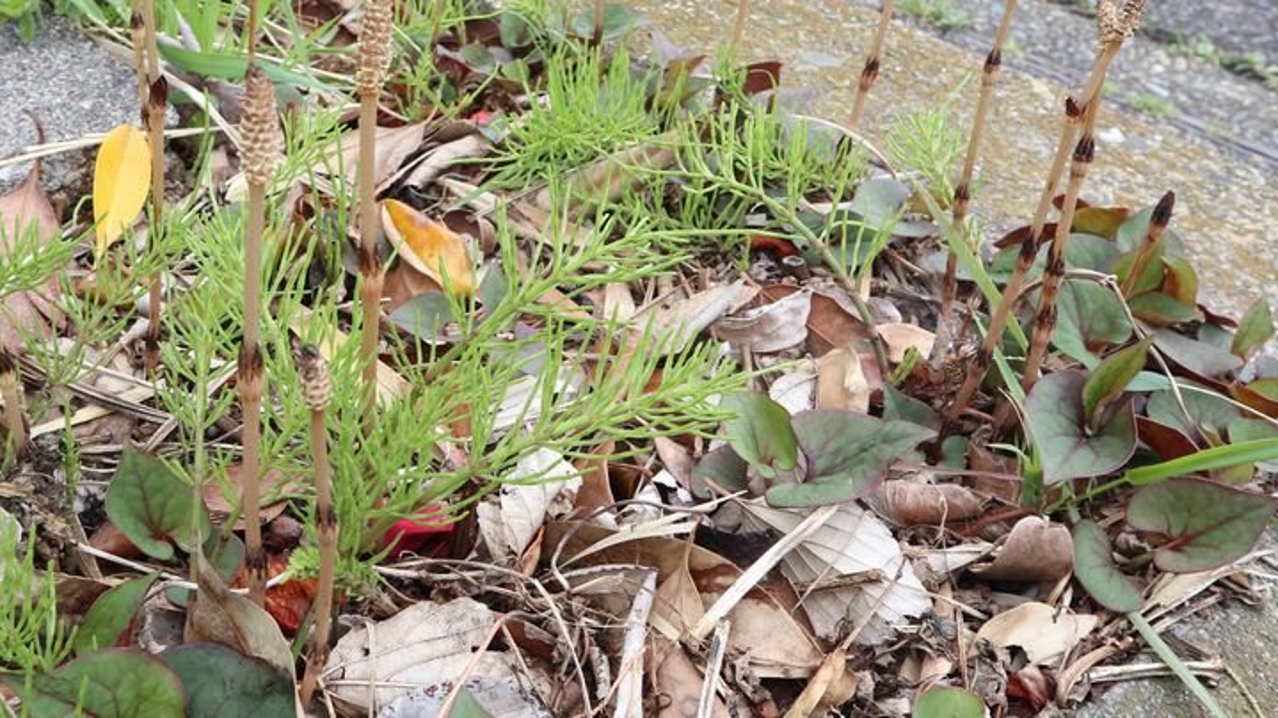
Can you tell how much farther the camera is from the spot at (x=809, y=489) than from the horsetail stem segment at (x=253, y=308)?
About 14.5cm
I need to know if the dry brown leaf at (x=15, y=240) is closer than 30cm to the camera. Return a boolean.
False
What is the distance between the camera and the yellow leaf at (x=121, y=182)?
About 77.3cm
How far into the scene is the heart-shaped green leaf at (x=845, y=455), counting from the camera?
About 69.6cm
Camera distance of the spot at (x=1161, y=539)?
About 69.3cm
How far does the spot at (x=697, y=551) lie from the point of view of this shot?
About 69.4cm
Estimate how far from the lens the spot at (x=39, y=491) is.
About 70.4cm
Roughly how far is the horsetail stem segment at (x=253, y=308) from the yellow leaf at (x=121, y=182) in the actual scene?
About 25.5cm
